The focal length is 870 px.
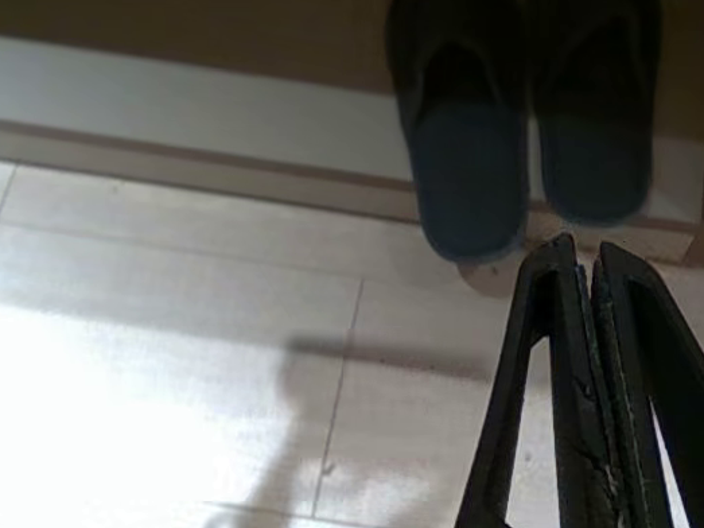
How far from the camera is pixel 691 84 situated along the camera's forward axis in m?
0.679

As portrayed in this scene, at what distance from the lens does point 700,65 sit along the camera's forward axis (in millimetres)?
686

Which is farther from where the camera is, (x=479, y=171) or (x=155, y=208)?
(x=155, y=208)

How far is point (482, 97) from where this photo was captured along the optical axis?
660 millimetres

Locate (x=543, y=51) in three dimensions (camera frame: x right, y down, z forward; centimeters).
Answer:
(15.0, -16.6, 66.9)

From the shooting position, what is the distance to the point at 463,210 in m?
0.637

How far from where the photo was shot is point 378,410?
68.5cm

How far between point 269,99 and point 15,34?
211mm

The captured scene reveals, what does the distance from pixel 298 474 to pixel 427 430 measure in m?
0.103

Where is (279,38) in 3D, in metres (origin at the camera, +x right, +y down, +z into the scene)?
(-0.054, -0.182, 0.730)

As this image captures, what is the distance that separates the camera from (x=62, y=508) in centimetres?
68.5

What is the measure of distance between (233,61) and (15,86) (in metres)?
0.167

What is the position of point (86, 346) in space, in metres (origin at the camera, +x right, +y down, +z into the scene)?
(-0.203, 0.065, 0.732)

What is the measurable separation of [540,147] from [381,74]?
5.65 inches

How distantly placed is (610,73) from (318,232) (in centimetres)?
27.2

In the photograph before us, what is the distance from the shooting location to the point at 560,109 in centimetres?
65.4

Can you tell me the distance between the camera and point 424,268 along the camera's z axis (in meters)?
0.724

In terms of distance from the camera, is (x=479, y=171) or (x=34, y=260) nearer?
(x=479, y=171)

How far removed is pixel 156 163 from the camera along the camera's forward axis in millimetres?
740

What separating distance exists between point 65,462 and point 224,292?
0.172 meters
